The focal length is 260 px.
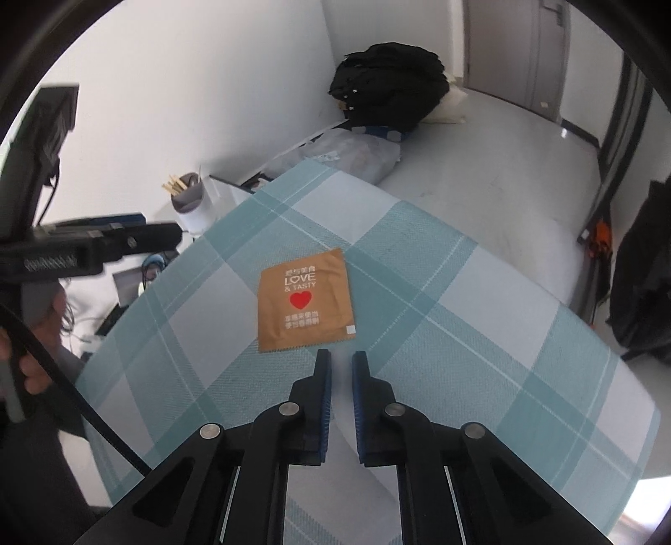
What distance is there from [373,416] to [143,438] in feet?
0.63

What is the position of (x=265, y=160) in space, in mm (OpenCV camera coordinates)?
(-307, -522, 905)

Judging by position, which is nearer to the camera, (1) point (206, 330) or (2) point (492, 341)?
(2) point (492, 341)

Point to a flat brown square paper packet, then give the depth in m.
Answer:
(305, 300), 0.165 m

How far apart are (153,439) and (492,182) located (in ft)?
3.75

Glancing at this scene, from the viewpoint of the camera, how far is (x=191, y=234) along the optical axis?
697 mm

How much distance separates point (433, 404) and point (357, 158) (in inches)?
32.00

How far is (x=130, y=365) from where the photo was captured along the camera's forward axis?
0.17 meters

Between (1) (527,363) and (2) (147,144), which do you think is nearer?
(1) (527,363)

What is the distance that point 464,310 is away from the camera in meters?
0.15

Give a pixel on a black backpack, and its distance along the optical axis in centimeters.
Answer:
(388, 90), 68.1 centimeters

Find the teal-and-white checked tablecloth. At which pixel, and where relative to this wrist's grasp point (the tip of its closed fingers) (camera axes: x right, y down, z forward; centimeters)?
[440,336], offset (5.7, -1.1, 1.3)

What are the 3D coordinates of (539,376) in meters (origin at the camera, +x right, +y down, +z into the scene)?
(0.118, 0.051, 0.116)

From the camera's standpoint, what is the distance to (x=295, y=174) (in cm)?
24.6

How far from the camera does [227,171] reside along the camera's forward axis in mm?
815

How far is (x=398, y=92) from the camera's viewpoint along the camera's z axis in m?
0.69

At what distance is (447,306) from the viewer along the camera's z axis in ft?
0.49

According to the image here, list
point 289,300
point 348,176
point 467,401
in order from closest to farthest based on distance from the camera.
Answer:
point 467,401 → point 289,300 → point 348,176

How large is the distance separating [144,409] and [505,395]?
253 millimetres

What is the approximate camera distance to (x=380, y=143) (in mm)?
843
